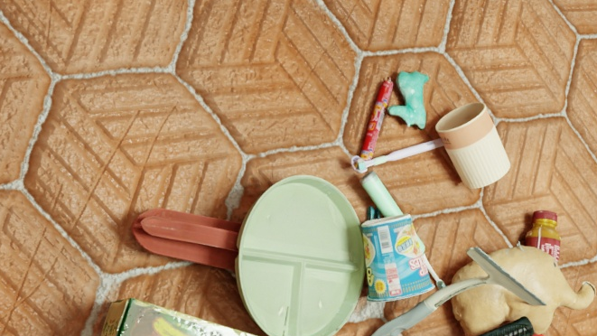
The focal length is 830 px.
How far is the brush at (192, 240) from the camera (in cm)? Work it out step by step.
Edges: (132, 224), (237, 247)
Real size across the line of sight ≈ 13.6 cm
Size in pixels = √((237 − 132)² + (247 − 224)²) = 107 px
Depth = focal length × real size / size in pixels = 830 × 13.6 / 107 = 105.5 cm
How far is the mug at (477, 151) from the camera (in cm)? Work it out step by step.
Edges: (457, 107), (492, 183)
Real size across the line of sight ≈ 12.8 cm
Size in pixels = √((492 − 457)² + (183 − 107)²) = 84 px
Depth = focal length × real size / size in pixels = 830 × 12.8 / 84 = 126.5 cm
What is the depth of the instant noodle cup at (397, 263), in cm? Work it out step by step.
Edges: (391, 216), (401, 299)
Real size across the line of sight ≈ 11.7 cm
Size in pixels = √((401 − 391)² + (299 − 216)²) = 84 px
Depth = focal length × real size / size in pixels = 830 × 11.7 / 84 = 115.6 cm
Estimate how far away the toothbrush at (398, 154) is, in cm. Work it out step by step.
Edges: (352, 165), (442, 146)
Real size across the line of sight ≈ 13.8 cm
Size in pixels = √((442 − 352)² + (165 − 146)²) = 92 px
Depth = focal length × real size / size in pixels = 830 × 13.8 / 92 = 124.5 cm
